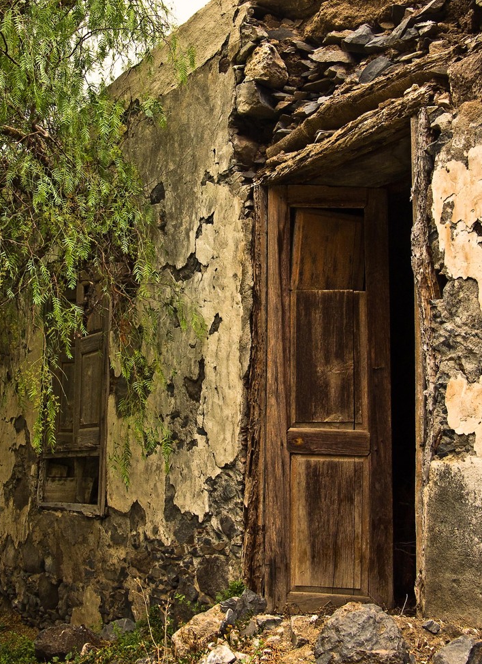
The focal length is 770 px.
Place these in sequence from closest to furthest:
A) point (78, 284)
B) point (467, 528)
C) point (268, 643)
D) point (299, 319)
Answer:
point (467, 528) → point (268, 643) → point (299, 319) → point (78, 284)

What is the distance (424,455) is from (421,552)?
1.24 ft

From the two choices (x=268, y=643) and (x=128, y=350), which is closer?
(x=268, y=643)

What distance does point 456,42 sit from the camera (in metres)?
3.29

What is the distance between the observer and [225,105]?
4304 mm

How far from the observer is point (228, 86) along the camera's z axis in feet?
14.1

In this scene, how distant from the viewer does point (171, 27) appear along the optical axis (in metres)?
4.61

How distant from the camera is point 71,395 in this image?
18.6 feet

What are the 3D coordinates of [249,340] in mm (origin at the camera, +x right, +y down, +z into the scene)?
(45, 45, 4047)

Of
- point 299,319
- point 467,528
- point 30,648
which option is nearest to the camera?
point 467,528

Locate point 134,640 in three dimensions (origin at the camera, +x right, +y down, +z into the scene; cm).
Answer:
(-57, 164, 412)

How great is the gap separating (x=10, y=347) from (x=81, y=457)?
1167 millimetres

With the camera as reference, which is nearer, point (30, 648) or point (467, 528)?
point (467, 528)

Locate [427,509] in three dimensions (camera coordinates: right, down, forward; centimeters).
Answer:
(73, 70, 303)

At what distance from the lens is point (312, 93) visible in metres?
4.06

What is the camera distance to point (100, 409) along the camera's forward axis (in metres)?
5.22

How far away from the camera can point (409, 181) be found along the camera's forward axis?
13.6ft

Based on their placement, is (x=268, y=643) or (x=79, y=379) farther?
(x=79, y=379)

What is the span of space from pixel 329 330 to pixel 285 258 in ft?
1.45

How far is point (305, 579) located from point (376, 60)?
2.54 metres

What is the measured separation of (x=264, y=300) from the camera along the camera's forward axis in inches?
159

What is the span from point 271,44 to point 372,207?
1.01m

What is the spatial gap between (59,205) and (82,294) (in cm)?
149
